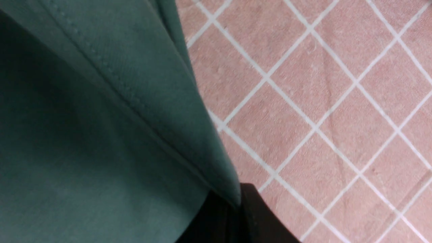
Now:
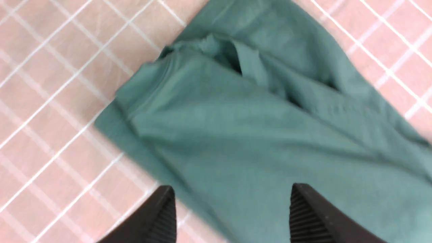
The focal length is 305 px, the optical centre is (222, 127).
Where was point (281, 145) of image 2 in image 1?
out of view
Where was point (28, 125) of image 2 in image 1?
out of view
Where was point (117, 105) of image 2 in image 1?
out of view
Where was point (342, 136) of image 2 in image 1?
out of view
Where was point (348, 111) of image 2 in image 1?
out of view
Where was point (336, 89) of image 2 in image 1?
out of view
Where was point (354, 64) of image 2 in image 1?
out of view
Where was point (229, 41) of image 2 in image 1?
out of view
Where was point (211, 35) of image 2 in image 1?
out of view
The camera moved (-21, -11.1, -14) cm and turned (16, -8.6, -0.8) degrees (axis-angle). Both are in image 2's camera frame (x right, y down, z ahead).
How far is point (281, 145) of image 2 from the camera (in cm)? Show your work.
In image 1: out of view, so can't triangulate
Depth by eye ≈ 30.0 cm
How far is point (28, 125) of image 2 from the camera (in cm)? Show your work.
In image 1: out of view, so can't triangulate
Depth by eye ≈ 31.8 cm
